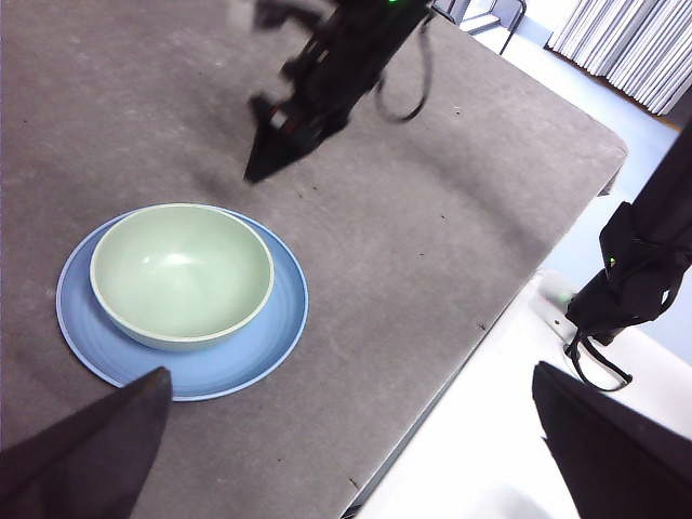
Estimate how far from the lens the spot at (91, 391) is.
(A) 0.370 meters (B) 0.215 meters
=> A
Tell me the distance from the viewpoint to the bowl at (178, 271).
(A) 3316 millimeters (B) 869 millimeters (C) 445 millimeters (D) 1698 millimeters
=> C
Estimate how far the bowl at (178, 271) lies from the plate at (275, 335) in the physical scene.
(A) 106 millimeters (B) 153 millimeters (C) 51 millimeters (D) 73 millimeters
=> A
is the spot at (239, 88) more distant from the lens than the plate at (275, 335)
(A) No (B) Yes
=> B
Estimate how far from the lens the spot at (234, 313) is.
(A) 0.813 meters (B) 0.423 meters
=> B
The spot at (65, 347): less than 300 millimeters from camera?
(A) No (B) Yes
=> A
